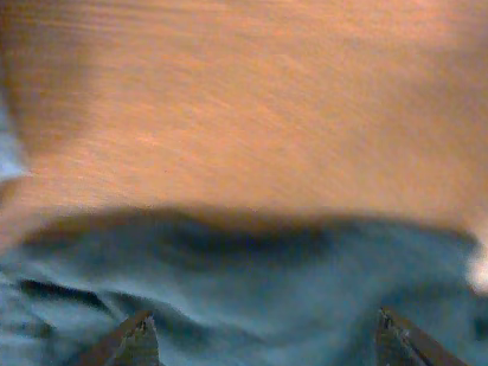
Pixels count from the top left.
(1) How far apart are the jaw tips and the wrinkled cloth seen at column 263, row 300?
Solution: roughly 18.7 cm
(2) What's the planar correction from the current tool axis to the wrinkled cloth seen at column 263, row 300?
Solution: 0.4 cm left, 11.9 cm down
